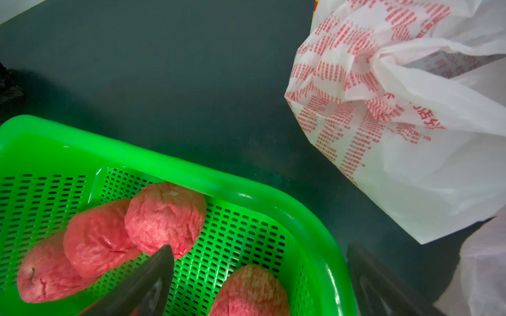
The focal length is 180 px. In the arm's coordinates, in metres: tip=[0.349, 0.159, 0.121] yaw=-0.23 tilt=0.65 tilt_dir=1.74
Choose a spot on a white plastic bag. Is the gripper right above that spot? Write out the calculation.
White plastic bag: at (408, 128)
Going straight down, the gripper lands at: (281, 218)
Offset right in the picture ~ 0.098 m
Offset up in the picture ~ 0.073 m
Picture right, in the arm's axes = (cos(yaw), sin(yaw)) = (cos(-0.23), sin(-0.23)) = (0.974, -0.228)
Picture up, in the arm's axes = (-sin(yaw), cos(yaw)) = (0.228, 0.974)
Move = offset right * picture right + offset up * picture up = 0.098 * (0.974, -0.228) + 0.073 * (0.228, 0.974) = (0.112, 0.049) m
New position = tip + move = (0.349, 0.159) + (0.112, 0.049) = (0.461, 0.208) m
Length of the move = sqrt(0.112**2 + 0.049**2) = 0.122 m
Lined up (within 0.02 m)? 0.122 >= 0.02, so no
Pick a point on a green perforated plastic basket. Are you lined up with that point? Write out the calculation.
Green perforated plastic basket: at (67, 169)
Going straight down, the gripper lands at: (281, 218)
Offset right in the picture ~ -0.280 m
Offset up in the picture ~ 0.051 m
Picture right, in the arm's axes = (cos(yaw), sin(yaw)) = (cos(-0.23), sin(-0.23)) = (0.974, -0.228)
Picture up, in the arm's axes = (-sin(yaw), cos(yaw)) = (0.228, 0.974)
Move = offset right * picture right + offset up * picture up = -0.280 * (0.974, -0.228) + 0.051 * (0.228, 0.974) = (-0.261, 0.114) m
New position = tip + move = (0.349, 0.159) + (-0.261, 0.114) = (0.088, 0.273) m
Length of the move = sqrt((-0.261)**2 + 0.114**2) = 0.285 m
Lined up (within 0.02 m)? 0.285 >= 0.02, so no
